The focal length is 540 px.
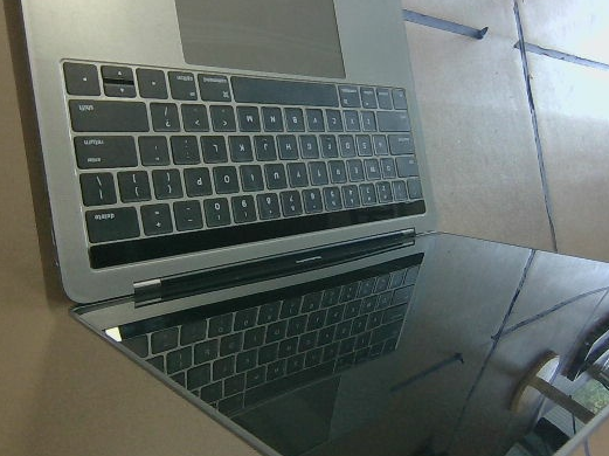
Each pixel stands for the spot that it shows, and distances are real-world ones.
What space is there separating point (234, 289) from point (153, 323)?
0.060 meters

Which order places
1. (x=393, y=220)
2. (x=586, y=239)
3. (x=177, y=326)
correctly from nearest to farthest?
(x=177, y=326), (x=393, y=220), (x=586, y=239)

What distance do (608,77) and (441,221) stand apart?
1.700 ft

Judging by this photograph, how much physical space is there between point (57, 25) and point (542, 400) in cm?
26.7

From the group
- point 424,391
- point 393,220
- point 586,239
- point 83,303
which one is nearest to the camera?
point 424,391

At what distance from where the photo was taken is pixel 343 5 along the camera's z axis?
40.7 centimetres

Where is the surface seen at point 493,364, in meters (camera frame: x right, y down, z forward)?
(0.072, 0.052, 0.207)

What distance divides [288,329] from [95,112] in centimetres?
14.5

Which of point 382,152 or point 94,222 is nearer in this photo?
point 94,222

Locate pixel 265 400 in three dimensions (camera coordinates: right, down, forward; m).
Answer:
(-0.013, 0.058, 0.184)

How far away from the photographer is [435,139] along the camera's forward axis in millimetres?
482

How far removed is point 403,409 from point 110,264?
16.5cm

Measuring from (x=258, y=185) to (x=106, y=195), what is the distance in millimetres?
95

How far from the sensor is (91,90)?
10.78 inches

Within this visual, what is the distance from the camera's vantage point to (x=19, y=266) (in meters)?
0.251

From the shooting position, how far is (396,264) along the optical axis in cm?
36.0

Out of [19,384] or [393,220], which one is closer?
[19,384]

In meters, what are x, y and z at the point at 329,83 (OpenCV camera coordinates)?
(0.018, -0.104, 0.388)

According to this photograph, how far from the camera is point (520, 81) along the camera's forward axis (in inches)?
23.89

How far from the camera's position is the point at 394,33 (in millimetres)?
447

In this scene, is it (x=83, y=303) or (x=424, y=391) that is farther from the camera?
(x=83, y=303)

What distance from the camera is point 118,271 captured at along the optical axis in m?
0.274

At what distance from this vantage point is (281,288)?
1.008 feet
